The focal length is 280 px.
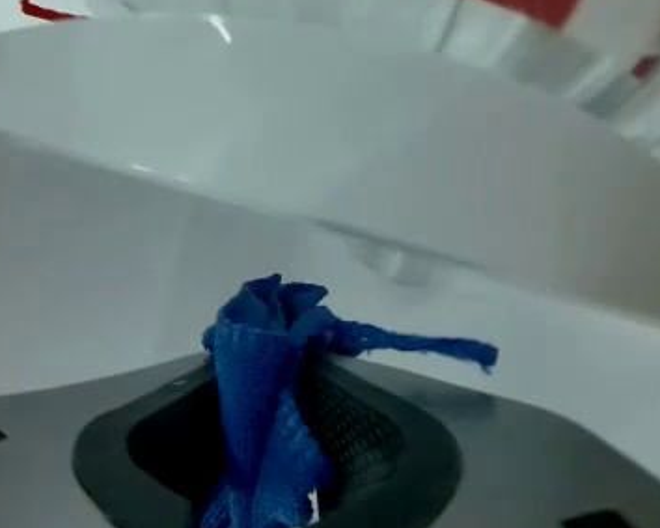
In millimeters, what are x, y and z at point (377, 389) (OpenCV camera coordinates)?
(14, 35, 79)

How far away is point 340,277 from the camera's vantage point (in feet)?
0.729

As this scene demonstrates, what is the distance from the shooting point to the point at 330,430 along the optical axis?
0.088m

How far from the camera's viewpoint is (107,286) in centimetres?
20.2

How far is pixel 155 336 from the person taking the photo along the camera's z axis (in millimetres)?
213

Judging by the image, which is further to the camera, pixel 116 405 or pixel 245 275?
pixel 245 275

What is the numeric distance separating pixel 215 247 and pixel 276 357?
0.497 feet

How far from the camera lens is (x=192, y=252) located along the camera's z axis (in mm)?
211

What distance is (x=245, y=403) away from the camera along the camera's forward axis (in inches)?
3.28

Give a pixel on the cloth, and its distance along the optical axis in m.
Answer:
[260, 420], 0.084 m

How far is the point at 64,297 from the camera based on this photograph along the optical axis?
0.635ft

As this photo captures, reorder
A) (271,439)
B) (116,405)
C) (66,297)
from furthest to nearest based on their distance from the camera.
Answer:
(66,297) → (271,439) → (116,405)

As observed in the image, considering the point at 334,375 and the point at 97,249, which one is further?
the point at 97,249

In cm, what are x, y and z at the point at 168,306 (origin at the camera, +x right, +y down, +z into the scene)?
(-13.3, 4.0, 21.3)

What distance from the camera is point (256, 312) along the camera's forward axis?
4.16 inches

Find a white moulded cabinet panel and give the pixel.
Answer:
(241,208)

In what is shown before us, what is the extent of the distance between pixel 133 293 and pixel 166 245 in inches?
2.14

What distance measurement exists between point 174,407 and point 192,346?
173mm

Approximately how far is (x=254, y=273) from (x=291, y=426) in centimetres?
14.7
